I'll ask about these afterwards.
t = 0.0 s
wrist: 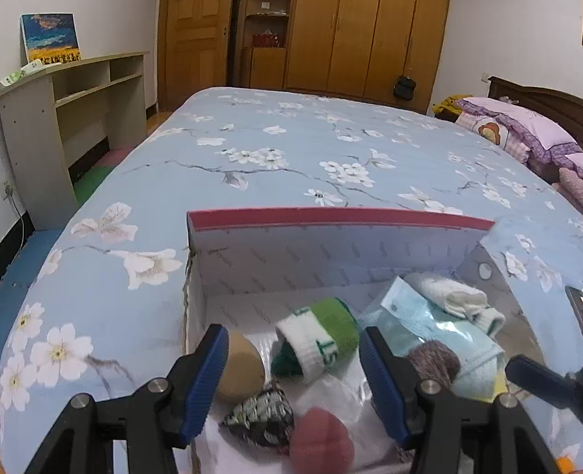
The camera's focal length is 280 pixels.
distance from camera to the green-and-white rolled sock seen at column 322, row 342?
~163 mm.
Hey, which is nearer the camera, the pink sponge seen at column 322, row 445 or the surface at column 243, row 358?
The pink sponge seen at column 322, row 445.
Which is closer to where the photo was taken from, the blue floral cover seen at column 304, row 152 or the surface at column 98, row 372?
The surface at column 98, row 372.
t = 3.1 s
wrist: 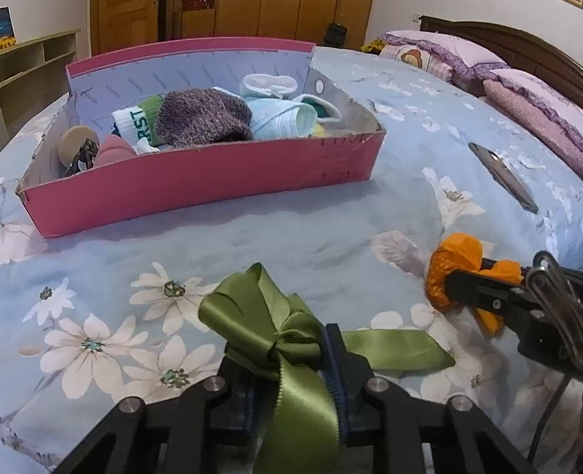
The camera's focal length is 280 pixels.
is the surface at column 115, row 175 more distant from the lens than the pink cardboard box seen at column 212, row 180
No.
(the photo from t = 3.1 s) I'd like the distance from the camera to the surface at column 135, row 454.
~45 mm.
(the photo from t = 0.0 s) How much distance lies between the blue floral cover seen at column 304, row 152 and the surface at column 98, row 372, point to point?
~475 mm.
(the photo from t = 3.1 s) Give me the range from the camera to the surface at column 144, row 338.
~117 mm.
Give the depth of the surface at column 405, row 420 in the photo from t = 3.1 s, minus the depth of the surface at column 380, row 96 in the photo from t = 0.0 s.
-2526 mm.
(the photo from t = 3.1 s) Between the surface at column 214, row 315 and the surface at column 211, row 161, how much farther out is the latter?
~87 mm.
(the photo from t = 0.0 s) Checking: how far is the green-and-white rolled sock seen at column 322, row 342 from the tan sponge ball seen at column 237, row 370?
~54 mm.
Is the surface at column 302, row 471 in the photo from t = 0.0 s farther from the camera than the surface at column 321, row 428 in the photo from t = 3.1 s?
Yes.
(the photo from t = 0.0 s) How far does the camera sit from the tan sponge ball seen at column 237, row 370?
~151 mm.
